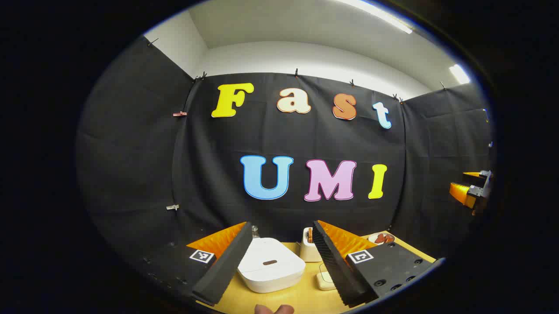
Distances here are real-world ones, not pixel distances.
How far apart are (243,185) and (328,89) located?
3.193 feet

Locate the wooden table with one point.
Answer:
[301,298]

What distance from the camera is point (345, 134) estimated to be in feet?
2.85

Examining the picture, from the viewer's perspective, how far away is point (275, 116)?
0.88 m

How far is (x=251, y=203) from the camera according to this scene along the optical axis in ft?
2.71

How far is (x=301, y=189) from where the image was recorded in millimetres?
841

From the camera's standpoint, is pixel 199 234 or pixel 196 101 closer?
pixel 199 234

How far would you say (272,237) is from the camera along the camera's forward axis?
2.653ft

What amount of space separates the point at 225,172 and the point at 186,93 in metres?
0.81

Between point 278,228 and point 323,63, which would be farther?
point 323,63

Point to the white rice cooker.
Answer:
(271,263)

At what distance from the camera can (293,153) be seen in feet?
2.82

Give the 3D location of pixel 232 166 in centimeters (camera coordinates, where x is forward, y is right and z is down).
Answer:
(84.6, -29.9, 6.8)

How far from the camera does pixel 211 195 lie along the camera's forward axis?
820mm

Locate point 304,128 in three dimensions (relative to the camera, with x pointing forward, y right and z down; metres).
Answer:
(0.874, 0.163, -0.212)

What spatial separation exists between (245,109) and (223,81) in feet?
1.25

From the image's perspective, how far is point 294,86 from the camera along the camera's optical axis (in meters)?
0.90

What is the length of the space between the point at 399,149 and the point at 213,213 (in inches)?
61.07

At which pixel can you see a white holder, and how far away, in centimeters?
[310,251], 50.6 centimeters
